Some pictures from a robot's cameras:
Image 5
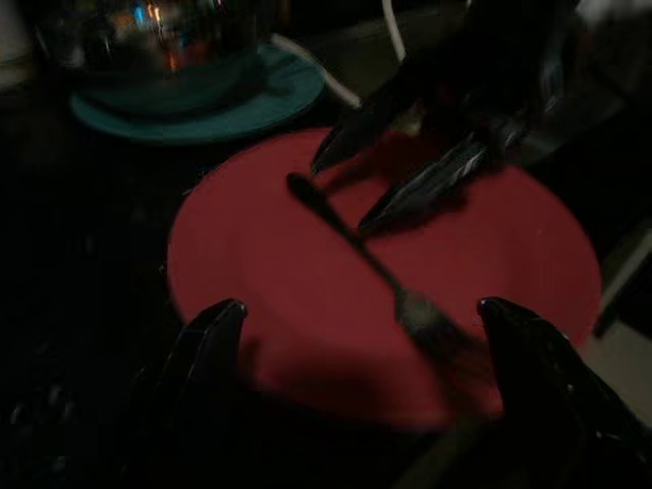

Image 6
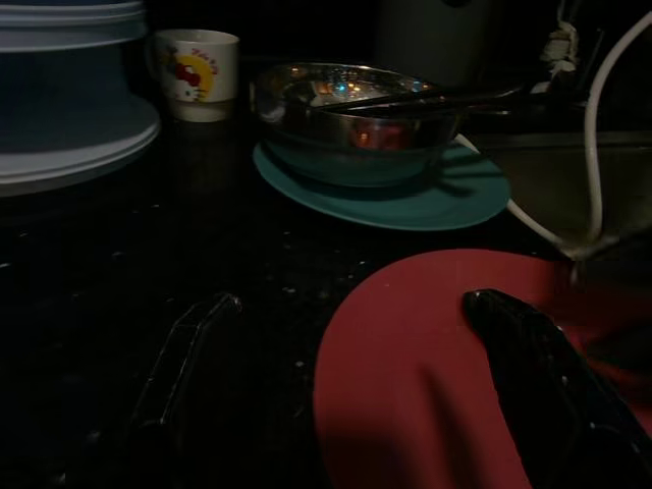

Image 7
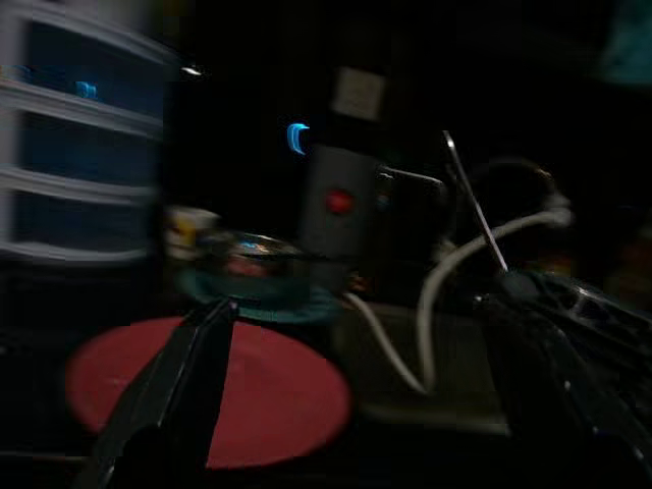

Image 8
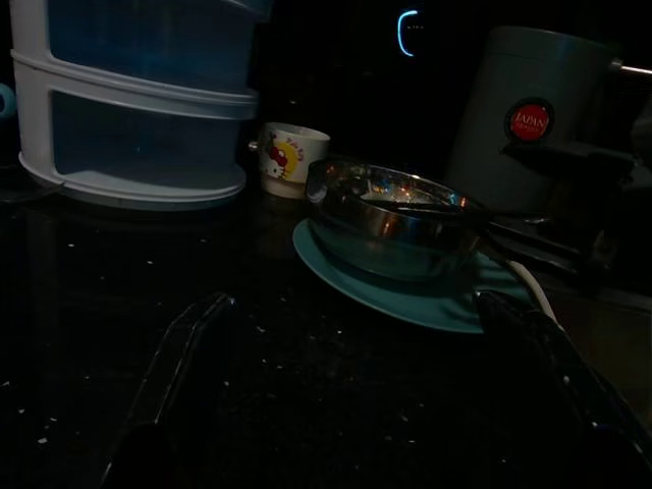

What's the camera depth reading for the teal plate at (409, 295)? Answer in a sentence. From the lens, the teal plate at (409, 295) is about 35.4 centimeters away.
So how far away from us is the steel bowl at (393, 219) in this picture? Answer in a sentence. The camera sees the steel bowl at (393, 219) at a depth of 30.7 centimeters.
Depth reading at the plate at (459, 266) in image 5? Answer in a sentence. Looking through the camera, the plate at (459, 266) in image 5 is about 22.7 centimeters away.
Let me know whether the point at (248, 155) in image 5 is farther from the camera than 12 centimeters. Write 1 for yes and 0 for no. 1
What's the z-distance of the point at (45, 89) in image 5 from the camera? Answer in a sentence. Relative to the camera, the point at (45, 89) in image 5 sits at a depth of 40.7 centimeters.
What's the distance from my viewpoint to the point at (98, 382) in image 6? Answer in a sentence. The depth of the point at (98, 382) in image 6 is 18.0 centimeters.
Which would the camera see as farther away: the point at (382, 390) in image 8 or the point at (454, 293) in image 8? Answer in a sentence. In terms of distance to the camera, between the point at (382, 390) in image 8 and the point at (454, 293) in image 8 the larger belongs to the point at (454, 293) in image 8.
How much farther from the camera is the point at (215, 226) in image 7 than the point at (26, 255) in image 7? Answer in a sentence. The range offset of the point at (215, 226) in image 7 beyond the point at (26, 255) in image 7 is 21.0 centimeters.
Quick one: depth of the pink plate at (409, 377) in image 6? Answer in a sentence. The pink plate at (409, 377) in image 6 has a depth from the camera of 19.5 centimeters.
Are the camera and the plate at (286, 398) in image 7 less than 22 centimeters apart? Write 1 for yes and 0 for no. 0
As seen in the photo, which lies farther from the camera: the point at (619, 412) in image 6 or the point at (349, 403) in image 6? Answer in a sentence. Of the pair the point at (619, 412) in image 6 and the point at (349, 403) in image 6, the one farther out is the point at (349, 403) in image 6.
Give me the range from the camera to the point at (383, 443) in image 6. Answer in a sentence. The camera is separated from the point at (383, 443) in image 6 by 16.3 centimeters.
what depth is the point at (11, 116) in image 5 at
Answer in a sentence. The camera sees the point at (11, 116) in image 5 at a depth of 36.6 centimeters.
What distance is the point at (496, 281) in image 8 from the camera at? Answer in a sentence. The camera is separated from the point at (496, 281) in image 8 by 40.1 centimeters.
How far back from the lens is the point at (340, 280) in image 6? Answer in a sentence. Looking through the camera, the point at (340, 280) in image 6 is about 25.4 centimeters away.
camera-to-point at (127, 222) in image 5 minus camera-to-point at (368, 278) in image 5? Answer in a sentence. Subtracting the depth of the point at (368, 278) in image 5 from that of the point at (127, 222) in image 5 gives 3.8 centimeters.
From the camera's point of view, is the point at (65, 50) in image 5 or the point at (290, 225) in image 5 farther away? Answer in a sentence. Of the point at (290, 225) in image 5 and the point at (65, 50) in image 5, the camera is farther from the point at (65, 50) in image 5.
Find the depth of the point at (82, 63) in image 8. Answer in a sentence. The point at (82, 63) in image 8 lies at roughly 37.6 centimeters from the camera.
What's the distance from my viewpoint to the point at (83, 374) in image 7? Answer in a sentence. Along the camera's viewing axis, the point at (83, 374) in image 7 is 31.5 centimeters out.
